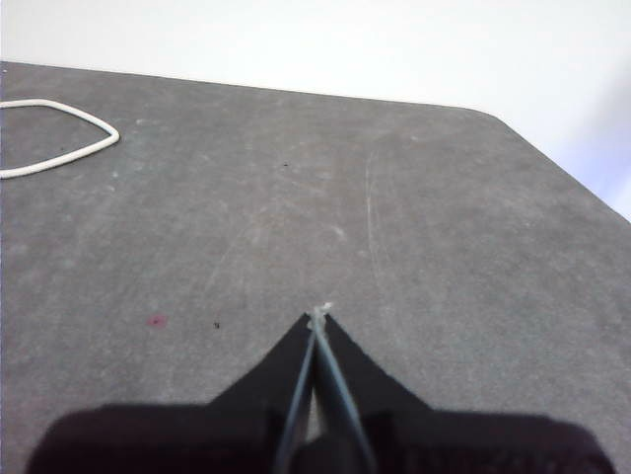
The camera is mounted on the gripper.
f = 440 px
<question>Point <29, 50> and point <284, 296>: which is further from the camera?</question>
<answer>Point <29, 50>.</answer>
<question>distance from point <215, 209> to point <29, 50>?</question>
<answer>19.4 in.</answer>
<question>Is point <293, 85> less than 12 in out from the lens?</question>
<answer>No.</answer>
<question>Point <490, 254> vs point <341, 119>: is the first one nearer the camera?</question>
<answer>Yes.</answer>
